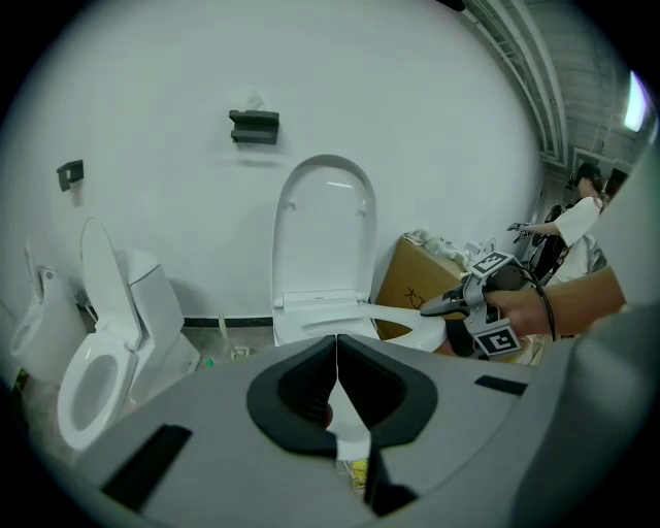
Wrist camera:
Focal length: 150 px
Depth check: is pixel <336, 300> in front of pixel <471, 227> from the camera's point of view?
yes
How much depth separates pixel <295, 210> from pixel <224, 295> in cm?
27.3
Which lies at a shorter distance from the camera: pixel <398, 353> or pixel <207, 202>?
pixel <398, 353>
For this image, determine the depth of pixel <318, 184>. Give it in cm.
47.8
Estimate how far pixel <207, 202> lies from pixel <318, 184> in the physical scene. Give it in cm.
47.0
